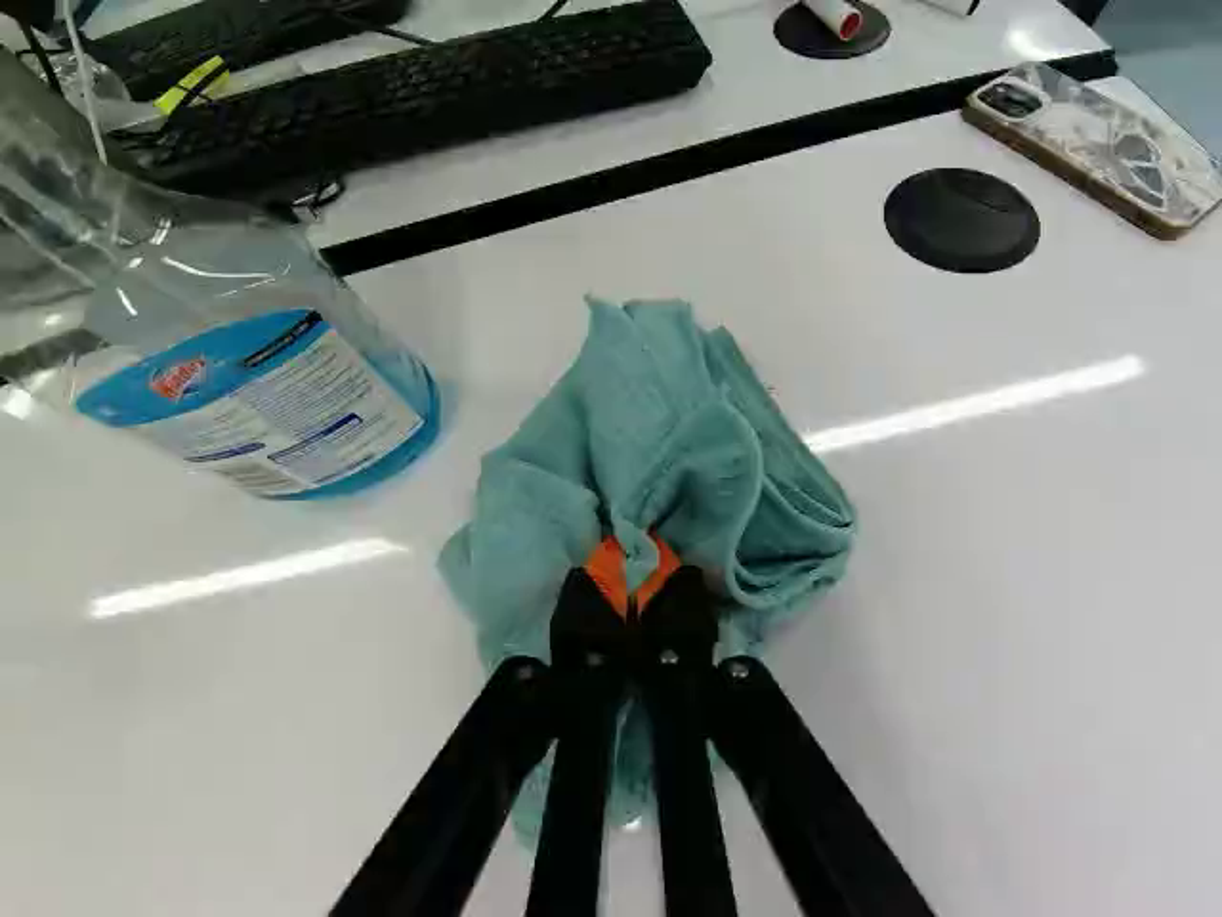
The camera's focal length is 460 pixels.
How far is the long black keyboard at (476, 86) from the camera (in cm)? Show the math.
Physical span ≈ 43.6 cm
Endpoints: (147, 163), (700, 34)
Span in the image = sqrt((700 - 147)^2 + (163 - 34)^2) = 568 px
Depth = focal length * physical span / span in the image = 460 * 43.6 / 568 = 35.3 cm
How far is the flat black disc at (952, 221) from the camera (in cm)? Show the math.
Physical span ≈ 9.1 cm
Endpoints: (884, 221), (1039, 221)
Span in the image = 1039 - 884 = 155 px
Depth = focal length * physical span / span in the image = 460 * 9.1 / 155 = 27.0 cm
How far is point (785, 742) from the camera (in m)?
0.103
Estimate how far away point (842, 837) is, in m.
0.085
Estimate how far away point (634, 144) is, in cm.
33.5
